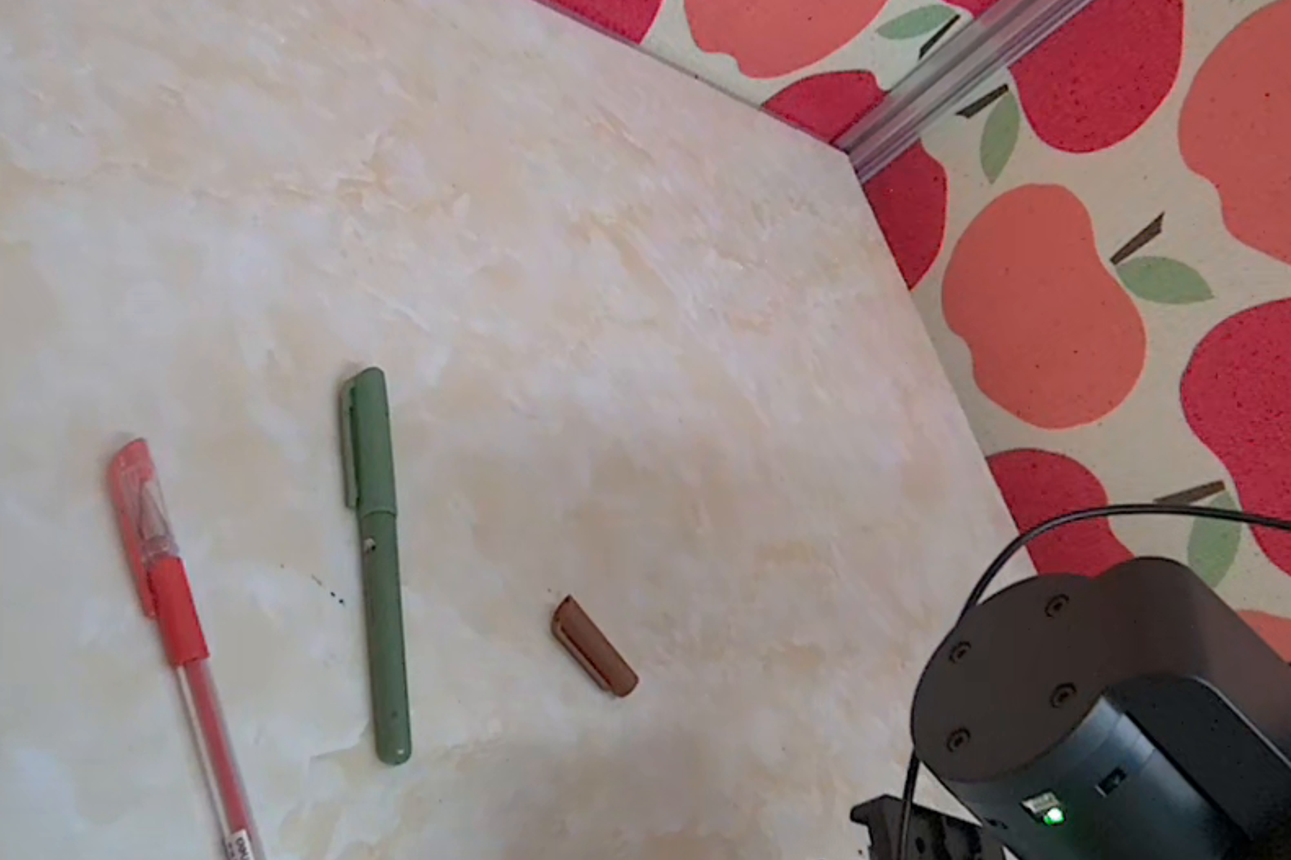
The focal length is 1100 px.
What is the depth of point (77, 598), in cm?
30.7
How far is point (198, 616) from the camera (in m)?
0.319
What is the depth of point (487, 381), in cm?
46.8
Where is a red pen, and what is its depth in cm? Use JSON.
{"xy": [137, 492], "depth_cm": 32.6}
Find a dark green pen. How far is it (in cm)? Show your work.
Location: (366, 403)
Edges: (360, 372), (392, 762)
Apparent size = sqrt((392 - 360)^2 + (762 - 372)^2) = 391 px
Actual size: about 13.3 cm
Distance = focal length * actual size / apparent size = 1100 * 13.3 / 391 = 37.4 cm
